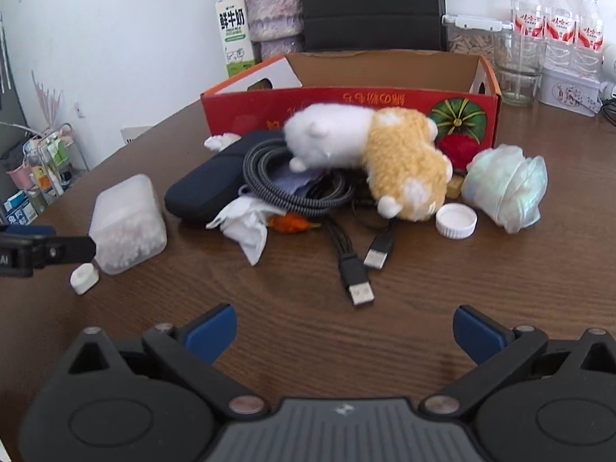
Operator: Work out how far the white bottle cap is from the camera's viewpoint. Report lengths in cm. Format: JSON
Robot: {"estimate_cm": 23.1}
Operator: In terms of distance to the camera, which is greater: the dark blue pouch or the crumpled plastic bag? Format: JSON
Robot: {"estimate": "dark blue pouch"}
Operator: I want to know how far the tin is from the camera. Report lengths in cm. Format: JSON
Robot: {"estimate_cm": 41.5}
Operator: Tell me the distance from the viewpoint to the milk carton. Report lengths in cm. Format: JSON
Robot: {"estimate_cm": 60.9}
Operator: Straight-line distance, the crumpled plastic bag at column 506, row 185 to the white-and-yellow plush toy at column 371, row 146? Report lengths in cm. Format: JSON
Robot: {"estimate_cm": 10.1}
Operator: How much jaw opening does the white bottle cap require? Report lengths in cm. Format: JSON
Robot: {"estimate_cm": 3.0}
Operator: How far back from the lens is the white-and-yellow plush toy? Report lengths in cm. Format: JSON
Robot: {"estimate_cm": 24.1}
